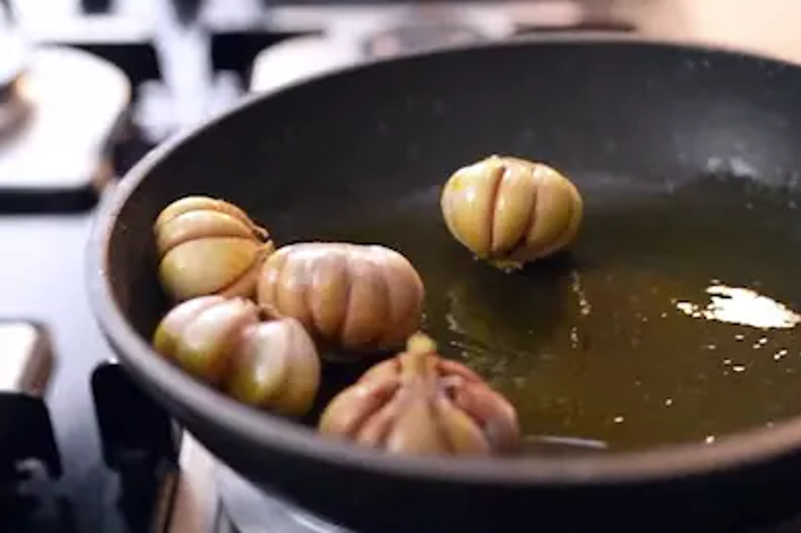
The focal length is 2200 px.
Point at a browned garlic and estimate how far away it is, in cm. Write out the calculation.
Position in the image: (423, 408)
Opposite edges: (332, 400), (517, 418)
Span in the image = √((517 − 332)² + (418 − 400)²) = 186 px
Real span ≈ 4.6 cm
Distance = focal length × real span / span in the image = 2200 × 4.6 / 186 = 54.4 cm
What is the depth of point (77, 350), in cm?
66.1
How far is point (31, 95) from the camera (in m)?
0.805
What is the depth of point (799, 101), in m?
0.699
